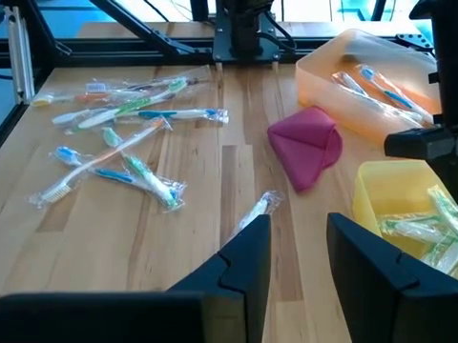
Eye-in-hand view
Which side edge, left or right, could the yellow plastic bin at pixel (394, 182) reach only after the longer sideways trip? Left
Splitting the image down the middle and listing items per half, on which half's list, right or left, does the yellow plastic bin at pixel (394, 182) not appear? Left
